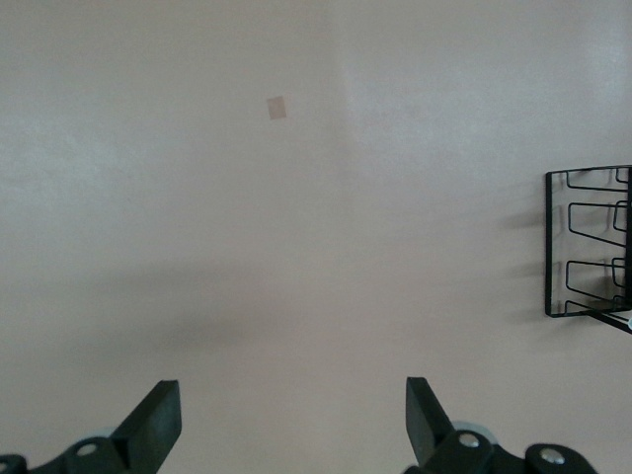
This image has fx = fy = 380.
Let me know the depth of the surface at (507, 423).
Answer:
62.7 cm
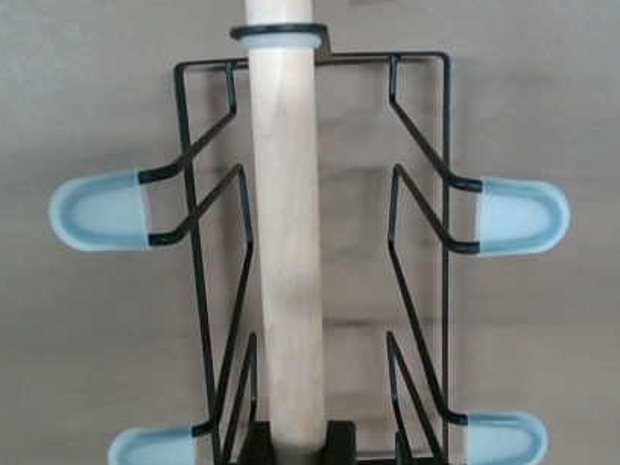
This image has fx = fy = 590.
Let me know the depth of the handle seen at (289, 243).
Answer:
12.9 cm
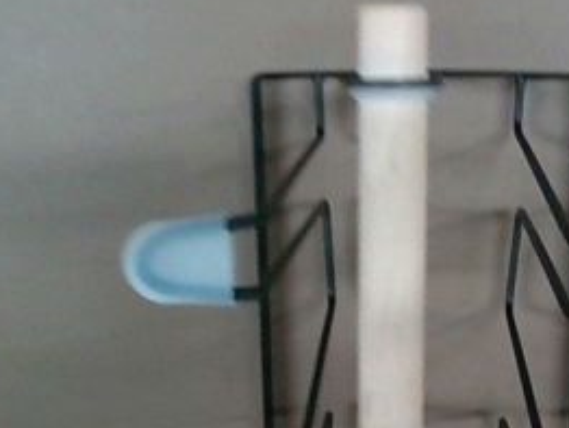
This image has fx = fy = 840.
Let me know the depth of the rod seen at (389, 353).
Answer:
17.0 cm
